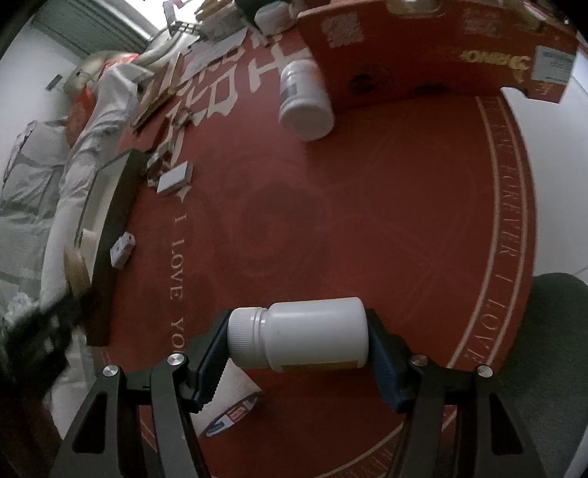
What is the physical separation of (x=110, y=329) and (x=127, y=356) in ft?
0.208

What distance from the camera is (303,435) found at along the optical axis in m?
0.114

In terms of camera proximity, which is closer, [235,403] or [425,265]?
[235,403]

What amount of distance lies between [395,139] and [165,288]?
0.231 m

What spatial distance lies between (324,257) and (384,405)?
0.098 m

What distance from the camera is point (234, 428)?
0.435 ft

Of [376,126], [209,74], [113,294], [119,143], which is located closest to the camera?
[376,126]

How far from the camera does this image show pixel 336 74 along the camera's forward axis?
0.133 metres

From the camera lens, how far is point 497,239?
10.2 centimetres

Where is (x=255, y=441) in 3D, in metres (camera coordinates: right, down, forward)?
(-0.029, 0.146, 0.124)

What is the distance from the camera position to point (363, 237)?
138 mm

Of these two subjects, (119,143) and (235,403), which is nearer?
(235,403)

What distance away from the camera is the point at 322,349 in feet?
0.289

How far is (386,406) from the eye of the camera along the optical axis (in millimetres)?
102

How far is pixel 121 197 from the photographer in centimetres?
25.8

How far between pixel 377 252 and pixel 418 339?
5.6 centimetres

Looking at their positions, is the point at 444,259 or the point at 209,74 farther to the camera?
the point at 209,74

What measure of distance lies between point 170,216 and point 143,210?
2.89 inches

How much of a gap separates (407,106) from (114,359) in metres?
0.429

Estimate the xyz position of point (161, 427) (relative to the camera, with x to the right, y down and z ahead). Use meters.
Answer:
(-0.036, 0.049, 0.040)

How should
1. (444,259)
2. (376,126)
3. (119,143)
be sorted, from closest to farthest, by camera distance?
1. (444,259)
2. (376,126)
3. (119,143)

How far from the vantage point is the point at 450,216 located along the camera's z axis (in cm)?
11.8

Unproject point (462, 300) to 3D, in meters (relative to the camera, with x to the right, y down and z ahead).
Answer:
(0.092, 0.033, 0.103)
